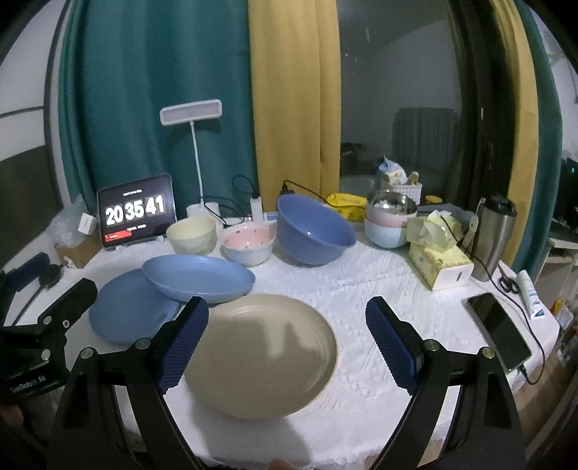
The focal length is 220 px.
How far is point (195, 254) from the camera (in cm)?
45.7
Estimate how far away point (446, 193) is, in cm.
101.9
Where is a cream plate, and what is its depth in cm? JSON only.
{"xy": [266, 354], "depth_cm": 25.7}
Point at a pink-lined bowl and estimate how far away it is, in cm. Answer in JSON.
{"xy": [251, 239], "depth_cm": 50.1}
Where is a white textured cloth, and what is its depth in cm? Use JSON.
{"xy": [354, 417], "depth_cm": 17.3}
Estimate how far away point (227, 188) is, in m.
0.608
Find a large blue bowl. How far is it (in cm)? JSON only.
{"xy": [318, 242], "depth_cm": 35.4}
